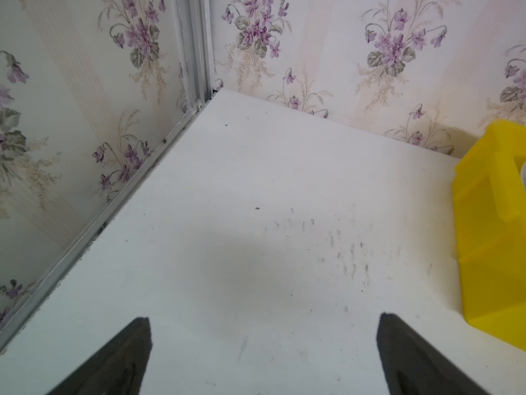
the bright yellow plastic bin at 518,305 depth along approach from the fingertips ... 6.9 centimeters.
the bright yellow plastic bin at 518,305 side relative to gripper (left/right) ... Right.
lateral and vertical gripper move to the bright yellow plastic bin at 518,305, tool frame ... 20.8 centimeters to the right / 7.4 centimeters down.
